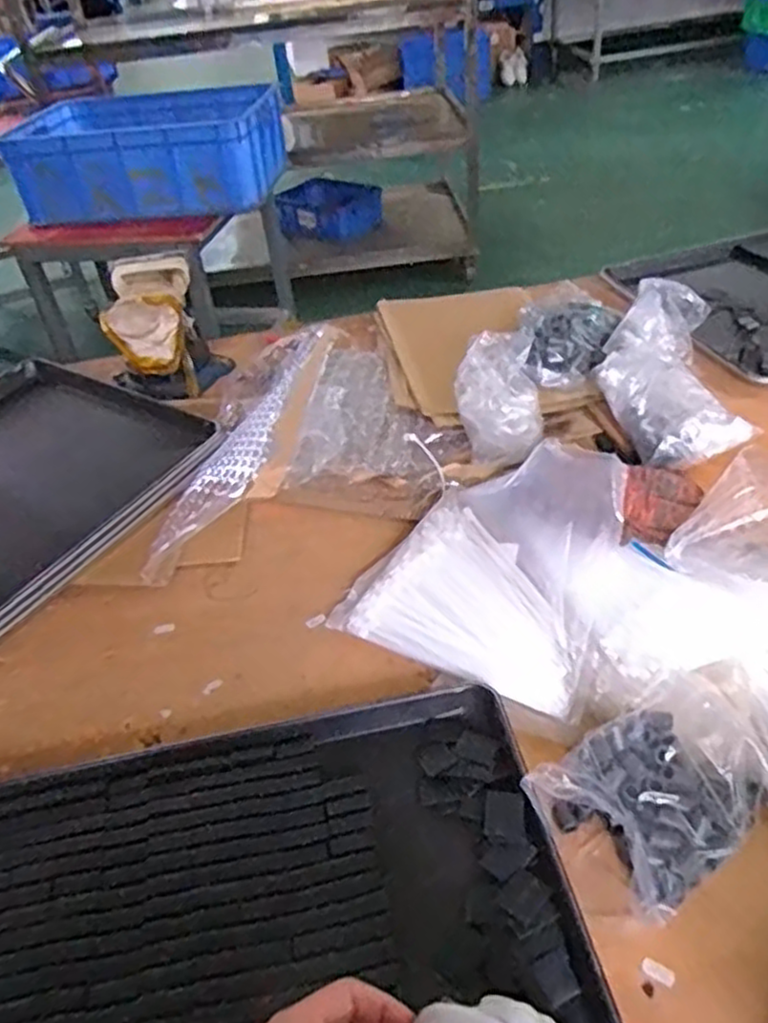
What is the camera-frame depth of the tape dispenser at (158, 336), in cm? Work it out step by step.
Edges: (127, 259), (191, 397)
Actual span across the line of sight: about 22.0 cm
Apparent span = sqrt((191 - 127)^2 + (397 - 259)^2) = 152 px
Focal length: about 740 px
Distance = focal length * actual span / apparent span = 740 * 22.0 / 152 = 107.1 cm
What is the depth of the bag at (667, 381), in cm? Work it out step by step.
Edges: (640, 281), (708, 460)
Actual span across the line of sight: about 23.0 cm
Apparent span = sqrt((708 - 640)^2 + (460 - 281)^2) = 191 px
Distance = focal length * actual span / apparent span = 740 * 23.0 / 191 = 89.1 cm
